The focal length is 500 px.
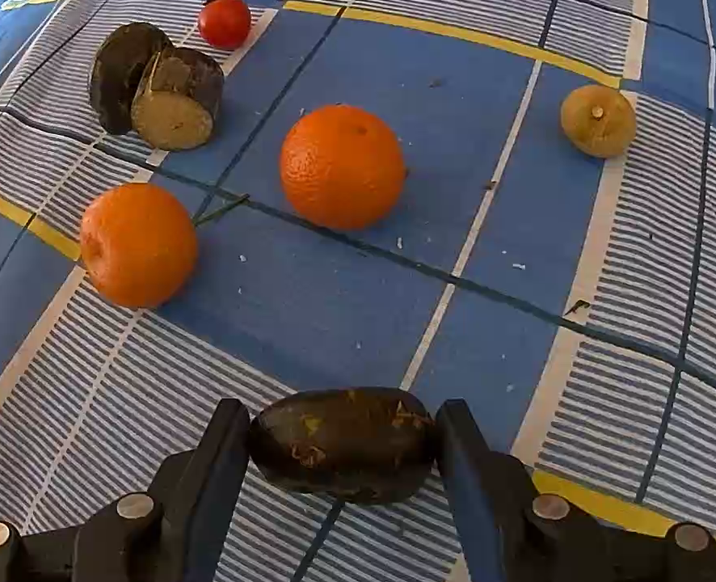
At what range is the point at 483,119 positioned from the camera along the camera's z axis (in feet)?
0.569

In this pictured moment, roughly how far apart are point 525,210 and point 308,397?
0.095 metres

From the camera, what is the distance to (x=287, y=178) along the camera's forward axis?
145mm

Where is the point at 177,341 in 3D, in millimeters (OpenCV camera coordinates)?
(-60, 17, 158)

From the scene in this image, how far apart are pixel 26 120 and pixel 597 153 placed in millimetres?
280

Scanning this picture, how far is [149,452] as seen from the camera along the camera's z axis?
0.144 m

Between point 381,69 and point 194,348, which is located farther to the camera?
point 381,69

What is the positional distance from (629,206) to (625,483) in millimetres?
90

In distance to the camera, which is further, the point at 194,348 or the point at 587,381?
the point at 194,348

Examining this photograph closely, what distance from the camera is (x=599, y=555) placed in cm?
6.5

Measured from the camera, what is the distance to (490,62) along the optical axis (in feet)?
0.600

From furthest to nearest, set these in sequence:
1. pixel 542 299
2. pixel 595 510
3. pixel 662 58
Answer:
pixel 662 58 → pixel 542 299 → pixel 595 510

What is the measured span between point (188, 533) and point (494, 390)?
9.4cm

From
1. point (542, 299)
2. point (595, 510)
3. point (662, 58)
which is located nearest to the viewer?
point (595, 510)

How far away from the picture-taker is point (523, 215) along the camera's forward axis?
0.514ft

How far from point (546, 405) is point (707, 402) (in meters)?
0.054

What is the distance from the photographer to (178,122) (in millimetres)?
175

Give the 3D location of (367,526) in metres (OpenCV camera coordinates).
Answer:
(0.003, 0.065, 0.127)

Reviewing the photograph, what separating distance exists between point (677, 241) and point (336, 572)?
0.489 feet

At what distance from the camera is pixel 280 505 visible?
13.3 centimetres

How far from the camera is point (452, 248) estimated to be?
0.513ft

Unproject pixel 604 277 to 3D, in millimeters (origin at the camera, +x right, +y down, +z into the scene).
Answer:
(78, -4, 143)

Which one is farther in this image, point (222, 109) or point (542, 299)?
point (222, 109)
